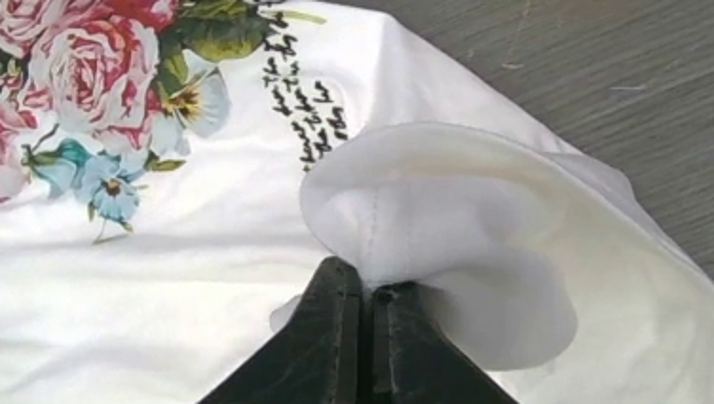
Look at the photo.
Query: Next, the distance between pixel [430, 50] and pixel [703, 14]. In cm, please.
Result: 10.9 centimetres
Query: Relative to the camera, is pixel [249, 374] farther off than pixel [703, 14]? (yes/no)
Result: no
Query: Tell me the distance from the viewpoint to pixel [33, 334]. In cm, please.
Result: 38.6 centimetres
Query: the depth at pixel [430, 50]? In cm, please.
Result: 33.8 centimetres
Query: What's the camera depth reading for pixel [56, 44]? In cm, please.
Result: 39.1 centimetres
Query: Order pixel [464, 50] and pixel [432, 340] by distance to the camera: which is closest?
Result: pixel [432, 340]
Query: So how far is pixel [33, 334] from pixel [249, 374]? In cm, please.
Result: 32.6 centimetres
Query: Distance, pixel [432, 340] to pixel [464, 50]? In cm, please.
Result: 25.8 centimetres
